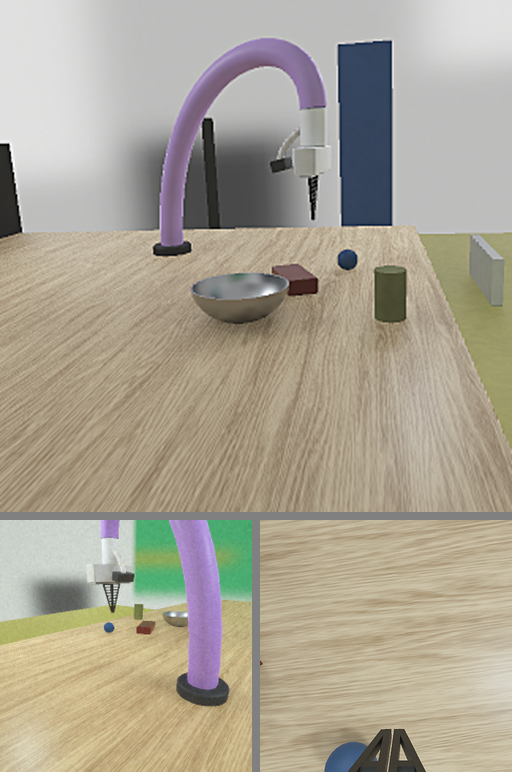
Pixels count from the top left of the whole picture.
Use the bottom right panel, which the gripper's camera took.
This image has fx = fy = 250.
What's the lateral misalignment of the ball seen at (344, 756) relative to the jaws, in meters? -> 0.040 meters to the left.
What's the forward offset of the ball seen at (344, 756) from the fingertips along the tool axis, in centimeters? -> 5.8 centimeters.
